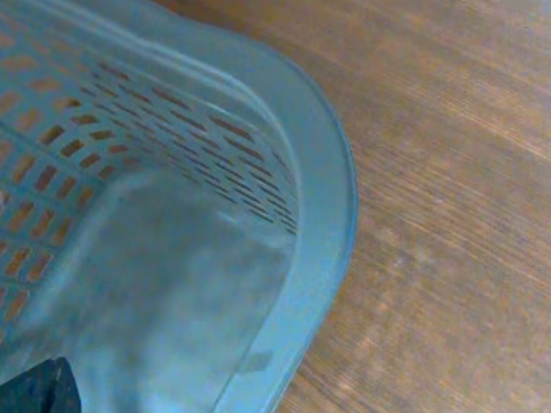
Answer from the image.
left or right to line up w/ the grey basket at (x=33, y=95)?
left
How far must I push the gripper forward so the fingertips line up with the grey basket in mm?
roughly 278 mm
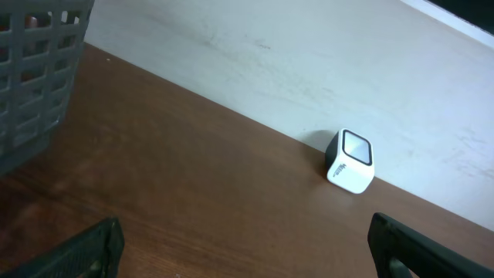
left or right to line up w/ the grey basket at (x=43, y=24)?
left
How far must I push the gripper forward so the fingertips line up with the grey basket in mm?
roughly 151 mm
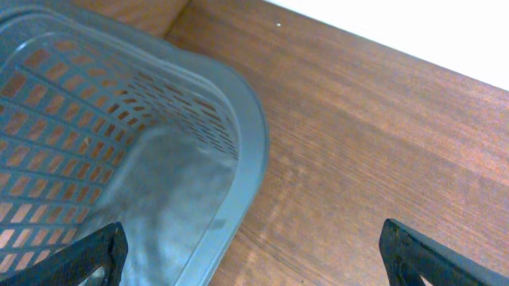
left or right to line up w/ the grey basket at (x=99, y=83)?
left
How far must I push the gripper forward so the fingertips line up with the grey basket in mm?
roughly 274 mm
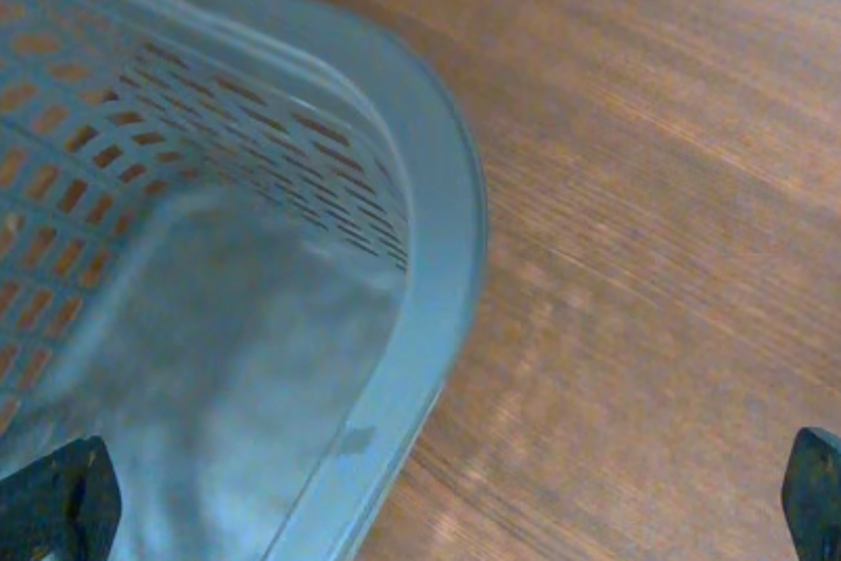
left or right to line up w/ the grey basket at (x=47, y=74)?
left
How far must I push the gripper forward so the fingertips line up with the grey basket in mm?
roughly 258 mm
